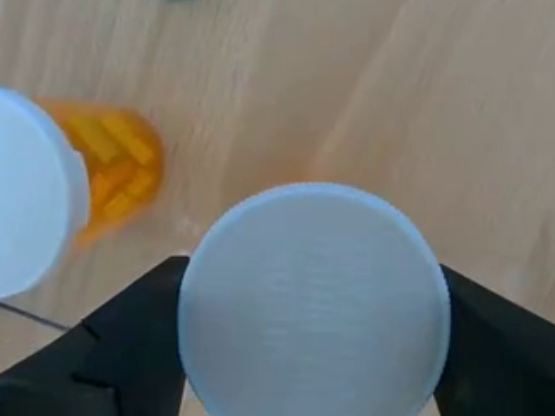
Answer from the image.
In camera coordinates, the surface at (494, 394) has a depth of 7.5 centimeters.
The range from the camera to the surface at (492, 298) is 8.6 centimeters.
The z-distance from the camera to the surface at (218, 247) is 9.1 centimeters.
